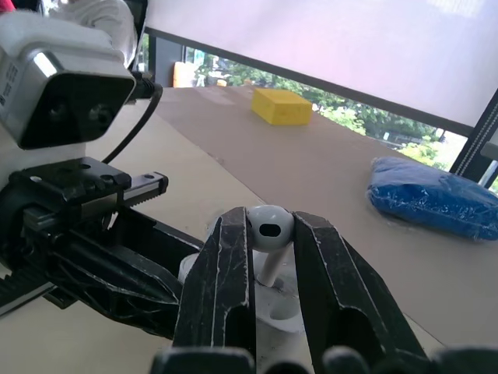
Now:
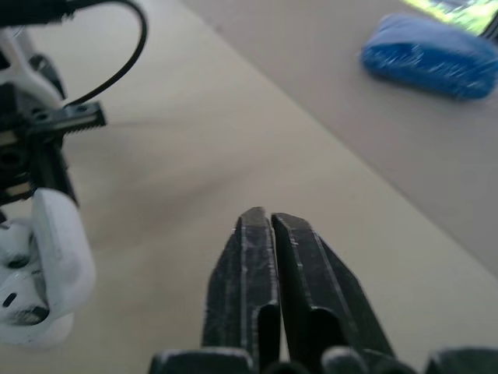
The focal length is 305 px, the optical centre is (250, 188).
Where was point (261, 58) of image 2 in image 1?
[266, 193]
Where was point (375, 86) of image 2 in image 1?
[385, 224]
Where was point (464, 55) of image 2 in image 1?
[472, 198]
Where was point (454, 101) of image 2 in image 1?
[464, 240]
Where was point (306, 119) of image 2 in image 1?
hidden
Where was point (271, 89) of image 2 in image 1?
hidden
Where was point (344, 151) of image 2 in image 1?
hidden
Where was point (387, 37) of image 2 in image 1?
[393, 179]
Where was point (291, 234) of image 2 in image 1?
on the gripper
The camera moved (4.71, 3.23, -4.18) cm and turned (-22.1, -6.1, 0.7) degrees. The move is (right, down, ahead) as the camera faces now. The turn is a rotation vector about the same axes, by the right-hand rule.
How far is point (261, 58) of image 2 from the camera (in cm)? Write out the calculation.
In image 1: (266, 193)
Lens distortion: small
Without the rotation = (266, 193) rotated by (22.1, 6.1, -0.7) degrees = (301, 69)
Disparity in x = 301 - 261 = 40 px
Pixels from centre = 301 - 250 = 51 px
Depth = (focal length · move right - pixels from centre · move ahead) / disparity = (305 · 4.71 - 51 · (-4.18)) / 40 = (1436.55 - (-213.18)) / 40 = 1649.73 / 40 = 41.2 cm
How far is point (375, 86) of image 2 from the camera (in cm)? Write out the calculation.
In image 1: (385, 224)
Lens distortion: small
Without the rotation = (385, 224) rotated by (22.1, 6.1, -0.7) degrees = (431, 101)
Disparity in x = 431 - 375 = 56 px
Pixels from centre = 431 - 250 = 181 px
Depth = (focal length · move right - pixels from centre · move ahead) / disparity = (305 · 4.71 - 181 · (-4.18)) / 56 = (1436.55 - (-756.58)) / 56 = 2193.13 / 56 = 39.2 cm
